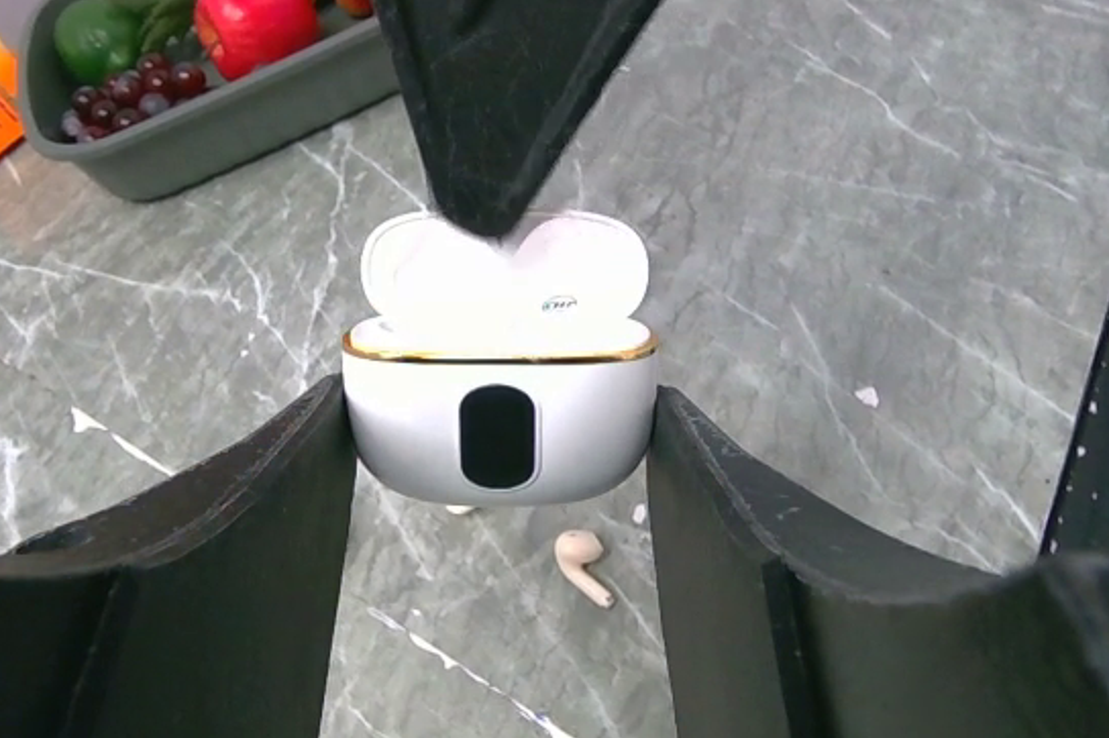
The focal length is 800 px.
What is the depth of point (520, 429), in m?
0.129
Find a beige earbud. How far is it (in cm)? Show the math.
Position in the image: (577, 547)
Opposite edges: (575, 531), (588, 595)
Size in the image = sqrt((588 - 575)^2 + (595 - 531)^2) = 65 px
Real size ≈ 2.4 cm
Distance from the camera = focal length * real size / size in the image = 800 * 2.4 / 65 = 29.5 cm
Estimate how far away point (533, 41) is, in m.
0.118
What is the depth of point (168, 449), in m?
0.391
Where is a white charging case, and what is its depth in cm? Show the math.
Position in the image: (500, 372)
Opposite edges: (343, 359), (655, 359)
Size in the image = 655 - 343 = 312 px
Real size ≈ 5.1 cm
Distance from the camera = focal length * real size / size in the image = 800 * 5.1 / 312 = 13.1 cm
